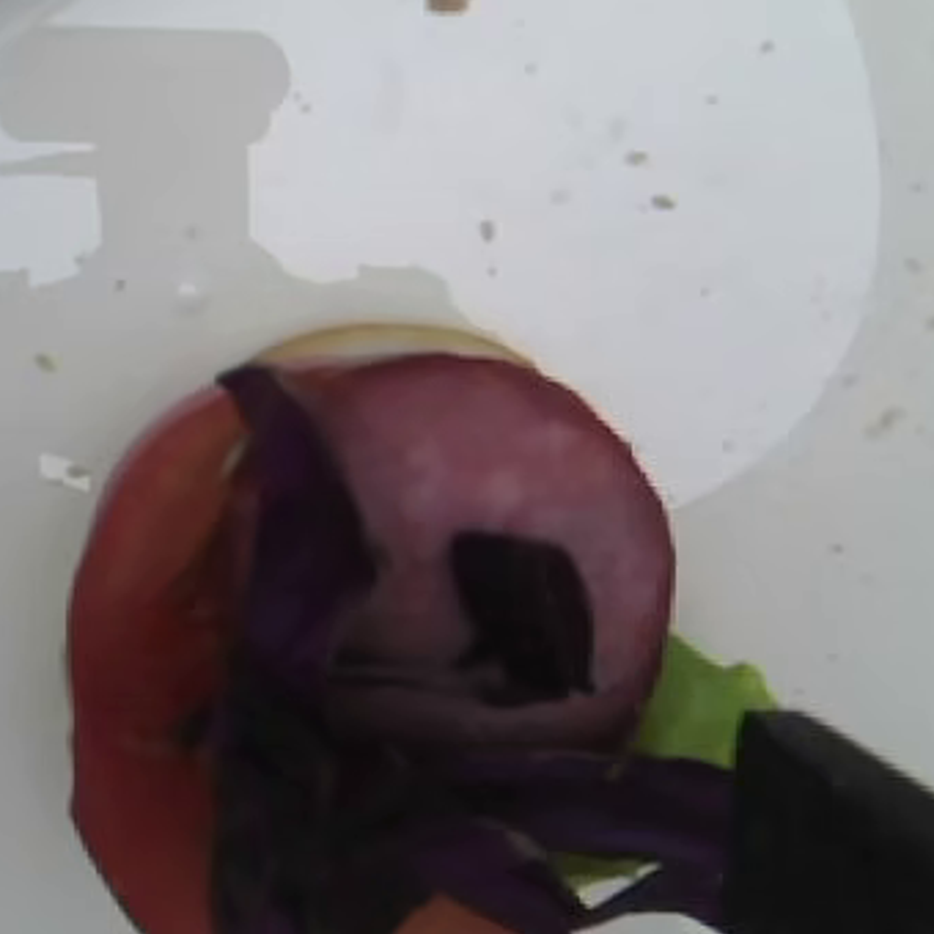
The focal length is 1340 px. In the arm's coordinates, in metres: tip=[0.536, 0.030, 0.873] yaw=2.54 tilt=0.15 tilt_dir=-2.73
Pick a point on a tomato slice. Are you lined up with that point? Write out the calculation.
Tomato slice: pixel (138, 732)
Spot straight below the gripper: (270, 683)
Error right in the picture ≈ -0.016 m
Error up in the picture ≈ -0.016 m
Picture right, in the arm's axes = (cos(yaw), sin(yaw)) = (cos(2.54), sin(2.54)) = (-0.824, 0.566)
Picture up, in the arm's axes = (-sin(yaw), cos(yaw)) = (-0.566, -0.824)
Move = error right · picture right + error up · picture up = -0.016 · (-0.824, 0.566) + (-0.016) · (-0.566, -0.824) = (0.022, 0.004) m
Target = tip + move = (0.536, 0.030) + (0.022, 0.004) = (0.558, 0.034) m
Distance to move = √(0.022² + 0.004²) = 0.022 m
Lined up (within 0.02 m)? 0.022 ≥ 0.02, so no
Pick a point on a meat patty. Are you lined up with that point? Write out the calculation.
Meat patty: pixel (504, 501)
Spot straight below the gripper: (270, 683)
Error right in the picture ≈ 0.029 m
Error up in the picture ≈ 0.018 m
Picture right, in the arm's axes = (cos(yaw), sin(yaw)) = (cos(2.54), sin(2.54)) = (-0.824, 0.566)
Picture up, in the arm's axes = (-sin(yaw), cos(yaw)) = (-0.566, -0.824)
Move = error right · picture right + error up · picture up = 0.029 · (-0.824, 0.566) + 0.018 · (-0.566, -0.824) = (-0.034, 0.002) m
Target = tip + move = (0.536, 0.030) + (-0.034, 0.002) = (0.502, 0.032) m
Distance to move = √((-0.034)² + 0.002²) = 0.034 m
Lined up (within 0.02 m)? 0.034 ≥ 0.02, so no
